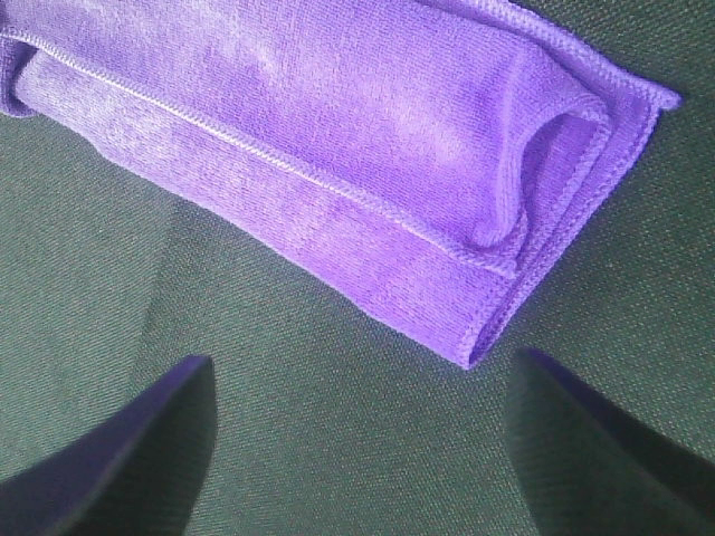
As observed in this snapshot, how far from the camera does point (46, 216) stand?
0.29 m

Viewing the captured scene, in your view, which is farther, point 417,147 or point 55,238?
point 55,238

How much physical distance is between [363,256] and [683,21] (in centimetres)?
12.9

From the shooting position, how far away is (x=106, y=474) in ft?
0.24

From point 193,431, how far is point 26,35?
23.5cm

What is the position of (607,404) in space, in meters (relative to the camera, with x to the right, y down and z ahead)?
(0.041, 0.026, 0.093)

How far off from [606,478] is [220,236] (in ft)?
0.67

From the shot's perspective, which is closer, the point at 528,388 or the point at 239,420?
the point at 528,388

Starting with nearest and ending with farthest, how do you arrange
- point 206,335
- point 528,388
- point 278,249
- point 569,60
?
point 528,388
point 569,60
point 278,249
point 206,335

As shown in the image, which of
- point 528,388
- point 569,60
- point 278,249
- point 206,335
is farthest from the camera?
point 206,335

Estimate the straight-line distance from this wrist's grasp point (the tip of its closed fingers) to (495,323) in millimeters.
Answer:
91

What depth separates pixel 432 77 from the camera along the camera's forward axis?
0.624ft

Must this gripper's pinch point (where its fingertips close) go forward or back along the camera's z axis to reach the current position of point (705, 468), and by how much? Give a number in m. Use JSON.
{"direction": "back", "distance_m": 0.046}

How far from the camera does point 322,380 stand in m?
0.25

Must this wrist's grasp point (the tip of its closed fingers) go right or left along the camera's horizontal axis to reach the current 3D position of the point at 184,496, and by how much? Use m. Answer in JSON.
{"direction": "left", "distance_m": 0.032}

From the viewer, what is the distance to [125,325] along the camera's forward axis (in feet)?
0.94

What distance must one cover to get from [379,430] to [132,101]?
0.18m

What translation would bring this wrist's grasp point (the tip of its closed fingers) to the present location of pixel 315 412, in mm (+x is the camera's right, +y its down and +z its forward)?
(-19, 43, 134)

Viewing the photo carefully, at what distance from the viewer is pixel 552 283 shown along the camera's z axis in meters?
0.20

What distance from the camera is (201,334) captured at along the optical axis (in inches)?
10.63

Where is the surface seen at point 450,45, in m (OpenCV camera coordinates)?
(0.031, -0.068, 0.186)

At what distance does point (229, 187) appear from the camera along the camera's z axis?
230 millimetres

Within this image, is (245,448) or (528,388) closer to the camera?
(528,388)

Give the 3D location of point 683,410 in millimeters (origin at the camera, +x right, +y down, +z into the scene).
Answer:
(112, 56, 194)

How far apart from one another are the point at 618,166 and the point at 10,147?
0.29 m

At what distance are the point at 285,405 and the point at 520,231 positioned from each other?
0.451ft

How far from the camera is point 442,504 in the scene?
0.24 m
